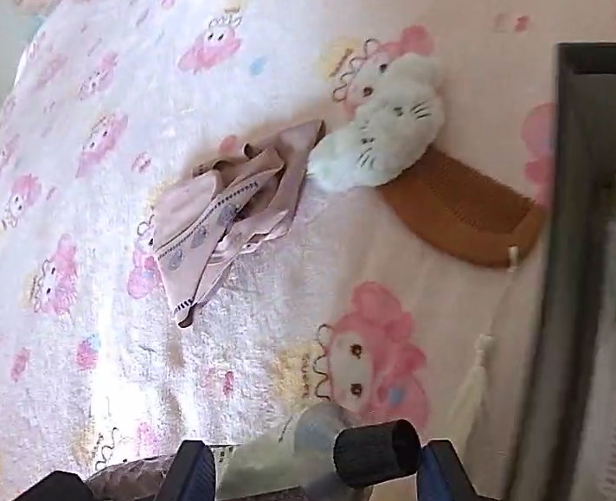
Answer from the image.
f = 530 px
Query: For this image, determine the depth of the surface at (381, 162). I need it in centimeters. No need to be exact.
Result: 31 centimeters
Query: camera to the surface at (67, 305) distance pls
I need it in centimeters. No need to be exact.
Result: 45 centimeters
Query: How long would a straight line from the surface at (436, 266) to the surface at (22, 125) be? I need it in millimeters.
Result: 718 millimeters
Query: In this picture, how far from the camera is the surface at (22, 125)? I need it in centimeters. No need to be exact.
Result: 74 centimeters
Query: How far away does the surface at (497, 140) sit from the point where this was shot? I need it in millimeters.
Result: 292 millimeters
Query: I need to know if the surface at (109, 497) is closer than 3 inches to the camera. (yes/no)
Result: No
